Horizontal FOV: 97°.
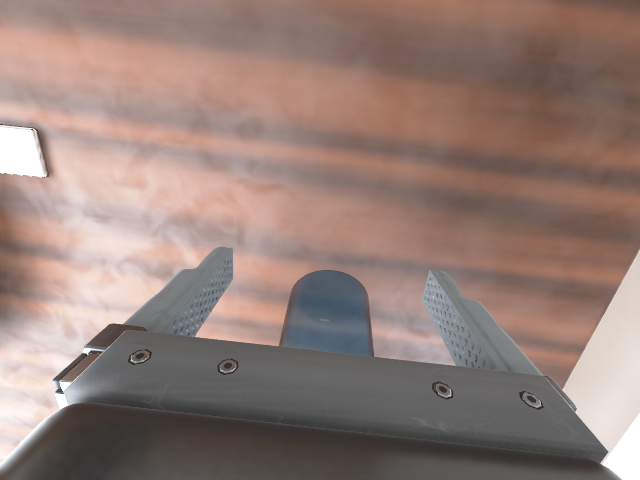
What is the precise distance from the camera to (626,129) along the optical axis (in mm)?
191

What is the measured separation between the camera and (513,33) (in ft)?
0.571

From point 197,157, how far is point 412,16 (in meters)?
0.169

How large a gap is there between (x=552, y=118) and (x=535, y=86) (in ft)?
0.082

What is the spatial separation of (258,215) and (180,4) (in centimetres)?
14.1

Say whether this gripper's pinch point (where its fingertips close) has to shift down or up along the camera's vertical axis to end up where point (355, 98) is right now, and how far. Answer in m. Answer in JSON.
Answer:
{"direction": "up", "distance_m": 0.115}

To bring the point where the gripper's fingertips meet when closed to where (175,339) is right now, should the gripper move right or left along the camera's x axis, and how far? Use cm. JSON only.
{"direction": "left", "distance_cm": 4.2}

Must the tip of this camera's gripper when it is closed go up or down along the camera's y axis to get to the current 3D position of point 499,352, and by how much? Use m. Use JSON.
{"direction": "down", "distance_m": 0.020}

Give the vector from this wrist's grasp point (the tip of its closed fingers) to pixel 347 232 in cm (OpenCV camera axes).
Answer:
(1.7, -2.6, 6.3)

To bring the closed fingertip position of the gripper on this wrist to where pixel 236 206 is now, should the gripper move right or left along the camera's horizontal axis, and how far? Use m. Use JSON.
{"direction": "left", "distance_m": 0.070}

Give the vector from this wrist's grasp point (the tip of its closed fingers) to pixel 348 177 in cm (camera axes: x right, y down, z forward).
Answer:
(1.6, -6.6, 4.7)

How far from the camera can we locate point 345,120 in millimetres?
196

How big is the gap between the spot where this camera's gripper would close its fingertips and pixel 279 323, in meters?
0.120

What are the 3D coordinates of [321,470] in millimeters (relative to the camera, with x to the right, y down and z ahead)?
(0, 39, 47)

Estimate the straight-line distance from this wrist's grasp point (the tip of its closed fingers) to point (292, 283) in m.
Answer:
0.088

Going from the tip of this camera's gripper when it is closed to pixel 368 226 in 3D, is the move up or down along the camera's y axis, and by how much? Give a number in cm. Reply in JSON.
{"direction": "up", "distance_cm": 3.0}

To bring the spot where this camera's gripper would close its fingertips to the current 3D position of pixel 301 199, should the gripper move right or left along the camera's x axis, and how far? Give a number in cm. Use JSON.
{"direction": "left", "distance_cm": 1.9}

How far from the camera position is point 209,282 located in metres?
0.129

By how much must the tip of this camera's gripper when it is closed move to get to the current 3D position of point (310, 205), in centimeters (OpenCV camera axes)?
(-1.3, -4.6, 5.6)

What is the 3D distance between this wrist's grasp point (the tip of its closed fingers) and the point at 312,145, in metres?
0.096
